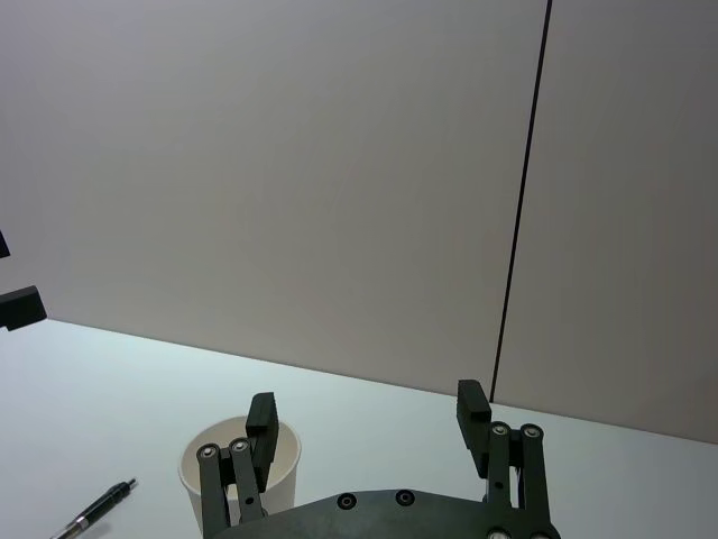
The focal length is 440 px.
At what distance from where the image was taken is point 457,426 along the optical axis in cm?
52.6

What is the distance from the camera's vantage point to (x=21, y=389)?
615 mm

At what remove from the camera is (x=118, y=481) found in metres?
0.461

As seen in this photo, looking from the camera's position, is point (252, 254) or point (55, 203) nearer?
point (252, 254)

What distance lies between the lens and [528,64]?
43.8 centimetres

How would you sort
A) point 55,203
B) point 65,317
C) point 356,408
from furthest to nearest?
point 65,317 → point 55,203 → point 356,408

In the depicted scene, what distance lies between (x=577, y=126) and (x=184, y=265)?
0.543 m

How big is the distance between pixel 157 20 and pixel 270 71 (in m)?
0.165

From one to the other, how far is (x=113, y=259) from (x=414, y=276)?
1.585ft

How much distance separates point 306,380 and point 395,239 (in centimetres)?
23.6

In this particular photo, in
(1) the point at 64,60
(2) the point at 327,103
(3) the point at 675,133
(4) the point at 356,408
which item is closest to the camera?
(3) the point at 675,133

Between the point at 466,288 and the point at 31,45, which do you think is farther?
the point at 31,45

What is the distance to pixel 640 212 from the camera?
0.451m

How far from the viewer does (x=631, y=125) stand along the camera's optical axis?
428mm

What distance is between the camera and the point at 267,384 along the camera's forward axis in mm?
607

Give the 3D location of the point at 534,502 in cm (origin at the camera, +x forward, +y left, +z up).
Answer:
(11.9, -4.9, -6.3)

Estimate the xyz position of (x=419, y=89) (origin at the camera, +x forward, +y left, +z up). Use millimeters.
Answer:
(477, -68, 196)

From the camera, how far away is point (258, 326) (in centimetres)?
65.1

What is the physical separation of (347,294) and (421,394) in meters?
0.164

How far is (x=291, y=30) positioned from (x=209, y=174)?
21.1 centimetres

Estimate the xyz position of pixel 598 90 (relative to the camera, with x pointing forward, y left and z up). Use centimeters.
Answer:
(42.7, -23.6, 17.5)

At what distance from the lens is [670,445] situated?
19.45 inches
